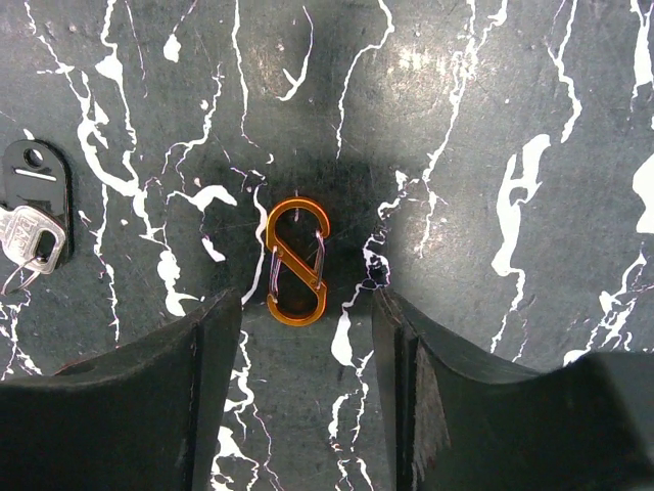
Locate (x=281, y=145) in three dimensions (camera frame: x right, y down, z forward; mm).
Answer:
(-15, -35, 135)

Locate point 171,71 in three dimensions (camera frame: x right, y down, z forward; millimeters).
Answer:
(-49, -56, 126)

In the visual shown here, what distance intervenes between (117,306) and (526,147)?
0.164 meters

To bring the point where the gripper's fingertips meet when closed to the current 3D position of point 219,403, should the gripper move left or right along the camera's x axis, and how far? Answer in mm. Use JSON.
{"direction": "left", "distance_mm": 22}

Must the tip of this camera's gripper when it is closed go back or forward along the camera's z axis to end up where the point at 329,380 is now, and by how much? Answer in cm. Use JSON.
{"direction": "forward", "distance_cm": 2.4}

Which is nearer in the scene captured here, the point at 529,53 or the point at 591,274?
the point at 529,53

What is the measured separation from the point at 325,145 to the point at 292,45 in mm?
32

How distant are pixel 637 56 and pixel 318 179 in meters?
0.106

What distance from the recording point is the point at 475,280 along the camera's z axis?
6.06 inches

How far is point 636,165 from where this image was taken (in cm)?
13.6

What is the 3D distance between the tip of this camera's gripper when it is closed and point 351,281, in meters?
0.018

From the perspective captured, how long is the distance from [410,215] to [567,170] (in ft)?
0.182

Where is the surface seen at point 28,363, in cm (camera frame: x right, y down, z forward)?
(-13.0, 4.9, 17.2)

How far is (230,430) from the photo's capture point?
0.186 metres

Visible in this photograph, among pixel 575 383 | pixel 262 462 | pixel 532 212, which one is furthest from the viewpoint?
pixel 262 462

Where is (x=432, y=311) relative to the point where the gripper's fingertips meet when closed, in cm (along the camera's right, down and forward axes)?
(5.0, 0.8, 1.0)

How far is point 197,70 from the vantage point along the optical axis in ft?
0.412

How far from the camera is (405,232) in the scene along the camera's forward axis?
14.7 centimetres

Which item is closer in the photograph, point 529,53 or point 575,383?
point 575,383

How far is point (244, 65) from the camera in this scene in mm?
125

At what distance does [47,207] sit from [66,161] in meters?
0.019

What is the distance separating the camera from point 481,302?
15.8 cm

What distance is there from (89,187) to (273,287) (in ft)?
0.244

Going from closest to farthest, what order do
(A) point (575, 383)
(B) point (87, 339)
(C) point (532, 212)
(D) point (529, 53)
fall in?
1. (A) point (575, 383)
2. (D) point (529, 53)
3. (C) point (532, 212)
4. (B) point (87, 339)

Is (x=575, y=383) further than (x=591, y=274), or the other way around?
(x=591, y=274)

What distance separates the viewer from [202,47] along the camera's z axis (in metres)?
0.123

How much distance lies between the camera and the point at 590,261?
0.493 feet
